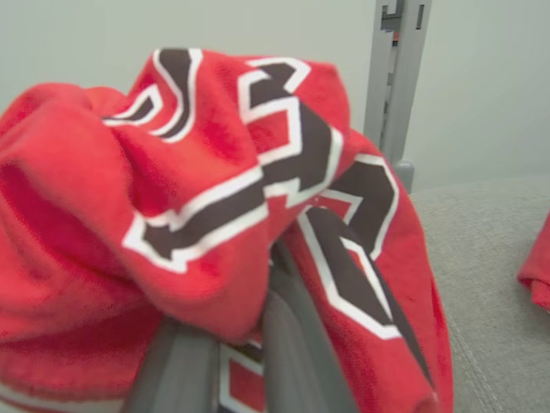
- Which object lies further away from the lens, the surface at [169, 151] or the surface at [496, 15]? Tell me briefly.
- The surface at [496, 15], it's more distant.
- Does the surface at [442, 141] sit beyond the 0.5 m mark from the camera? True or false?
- True.
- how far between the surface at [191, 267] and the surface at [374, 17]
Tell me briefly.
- It comes to 0.614 m.
